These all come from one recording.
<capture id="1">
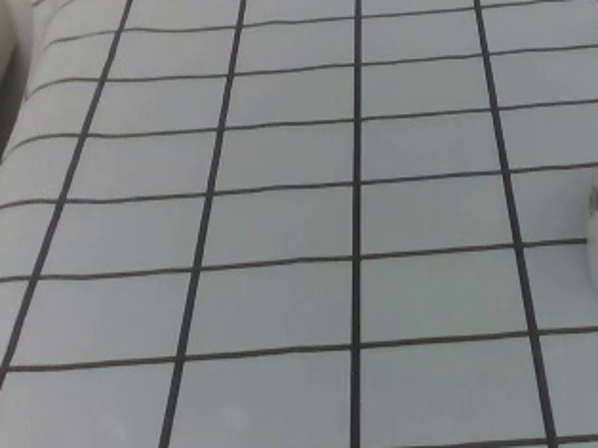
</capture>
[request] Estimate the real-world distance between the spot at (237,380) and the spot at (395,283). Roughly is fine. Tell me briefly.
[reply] About 6 cm apart.
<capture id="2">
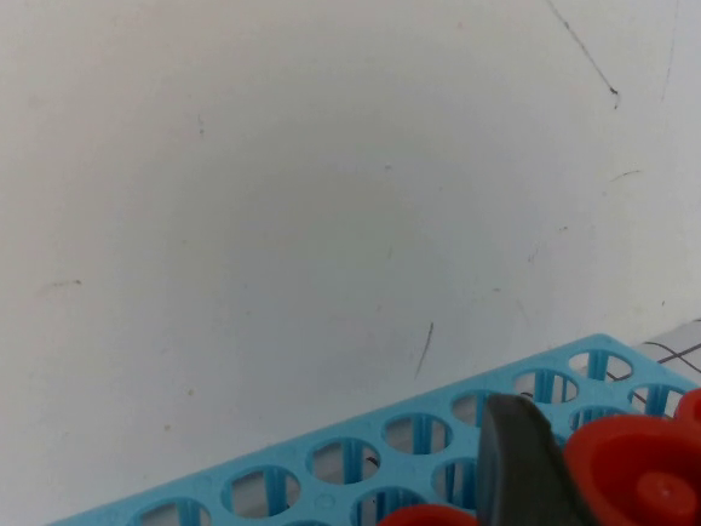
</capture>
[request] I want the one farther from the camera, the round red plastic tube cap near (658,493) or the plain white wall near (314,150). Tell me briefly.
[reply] That would be the plain white wall.
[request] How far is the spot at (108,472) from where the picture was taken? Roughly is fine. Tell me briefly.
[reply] Its depth is about 27 cm.
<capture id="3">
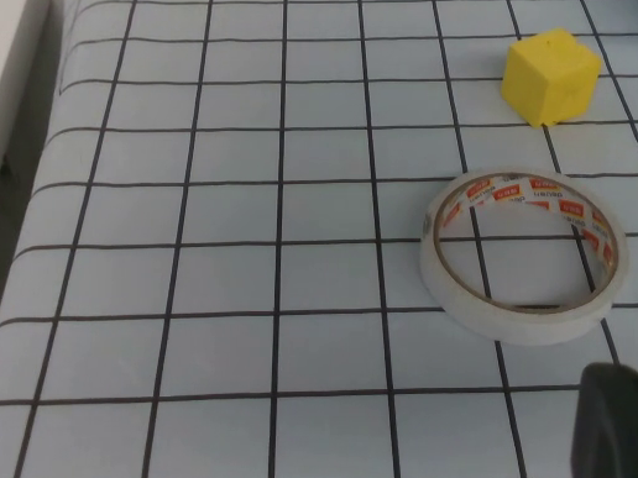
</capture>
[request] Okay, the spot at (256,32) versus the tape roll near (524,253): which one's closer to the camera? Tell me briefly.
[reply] Going with the tape roll near (524,253).
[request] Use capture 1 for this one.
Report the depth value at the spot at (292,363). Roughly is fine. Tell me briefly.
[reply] 33 cm, roughly.
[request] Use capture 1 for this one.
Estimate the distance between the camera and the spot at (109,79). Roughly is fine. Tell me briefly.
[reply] The spot at (109,79) sits about 49 cm away.
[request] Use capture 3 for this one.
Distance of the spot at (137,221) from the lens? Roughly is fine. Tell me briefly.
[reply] 40 cm, roughly.
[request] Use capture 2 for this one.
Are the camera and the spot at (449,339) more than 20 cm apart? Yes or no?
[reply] yes
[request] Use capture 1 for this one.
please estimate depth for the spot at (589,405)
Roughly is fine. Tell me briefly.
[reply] The camera is 30 cm from the spot at (589,405).
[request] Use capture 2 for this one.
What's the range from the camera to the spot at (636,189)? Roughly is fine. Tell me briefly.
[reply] 38 cm, roughly.
